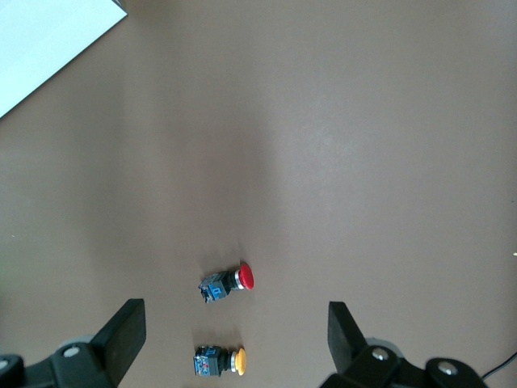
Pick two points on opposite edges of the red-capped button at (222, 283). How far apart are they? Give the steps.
Actual span ~ 8.2 cm
Edges: (201, 291), (252, 274)
Span in the image = sqrt((252 - 201)**2 + (291 - 274)**2) = 54 px
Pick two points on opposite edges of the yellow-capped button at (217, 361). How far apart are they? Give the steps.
Actual span ~ 8.5 cm
Edges: (193, 361), (245, 361)
Span in the image = 245 - 193 = 52 px
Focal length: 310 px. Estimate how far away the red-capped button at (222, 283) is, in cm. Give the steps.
Depth = focal length * actual span / span in the image = 310 * 8.2 / 54 = 47.1 cm
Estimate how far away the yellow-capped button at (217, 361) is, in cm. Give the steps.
Depth = focal length * actual span / span in the image = 310 * 8.5 / 52 = 50.7 cm
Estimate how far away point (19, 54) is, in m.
0.398
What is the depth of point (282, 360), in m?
0.518
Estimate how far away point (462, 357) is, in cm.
49.4
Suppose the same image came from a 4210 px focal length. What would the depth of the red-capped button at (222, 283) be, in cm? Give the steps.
Depth = focal length * actual span / span in the image = 4210 * 8.2 / 54 = 639.3 cm
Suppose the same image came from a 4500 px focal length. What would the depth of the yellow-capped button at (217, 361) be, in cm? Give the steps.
Depth = focal length * actual span / span in the image = 4500 * 8.5 / 52 = 735.6 cm
